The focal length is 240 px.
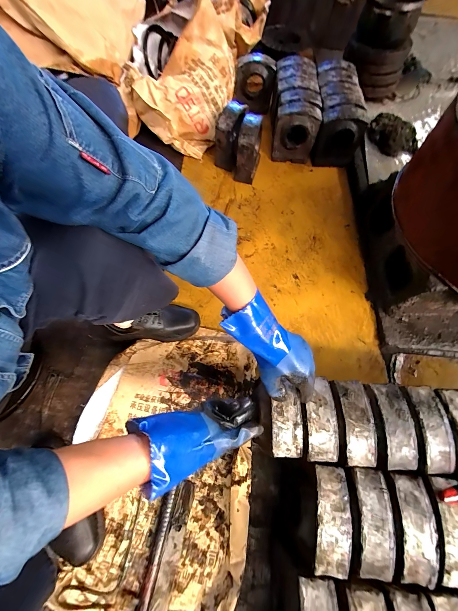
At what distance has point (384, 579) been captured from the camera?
15.39 inches

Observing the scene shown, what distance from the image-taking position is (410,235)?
0.61 meters

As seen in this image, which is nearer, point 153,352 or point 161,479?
point 161,479

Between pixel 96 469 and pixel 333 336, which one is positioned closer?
pixel 96 469

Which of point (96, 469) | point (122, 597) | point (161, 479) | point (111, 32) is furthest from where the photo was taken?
point (111, 32)

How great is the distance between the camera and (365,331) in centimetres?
70.4

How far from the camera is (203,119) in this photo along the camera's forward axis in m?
0.92

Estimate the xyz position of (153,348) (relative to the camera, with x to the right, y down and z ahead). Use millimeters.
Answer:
(-204, 116, 653)

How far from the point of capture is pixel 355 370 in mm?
663

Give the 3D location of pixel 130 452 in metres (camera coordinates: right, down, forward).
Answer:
(-0.132, 0.197, 0.325)

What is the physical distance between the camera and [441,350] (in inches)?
26.06

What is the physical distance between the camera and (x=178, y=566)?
0.49 metres

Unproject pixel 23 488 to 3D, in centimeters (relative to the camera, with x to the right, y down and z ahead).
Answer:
(-20.1, 17.9, 23.7)

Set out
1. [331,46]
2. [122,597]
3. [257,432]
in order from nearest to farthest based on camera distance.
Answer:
1. [257,432]
2. [122,597]
3. [331,46]

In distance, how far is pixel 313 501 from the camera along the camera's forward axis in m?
0.42

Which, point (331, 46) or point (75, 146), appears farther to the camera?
point (331, 46)

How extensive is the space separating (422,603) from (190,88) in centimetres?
139.9

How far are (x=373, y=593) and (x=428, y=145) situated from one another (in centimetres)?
87.5

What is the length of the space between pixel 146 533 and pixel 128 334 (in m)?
0.44

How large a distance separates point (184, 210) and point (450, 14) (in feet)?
6.98

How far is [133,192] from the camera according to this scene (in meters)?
0.22

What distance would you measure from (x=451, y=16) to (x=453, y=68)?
50.6 centimetres

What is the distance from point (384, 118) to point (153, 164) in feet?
3.67
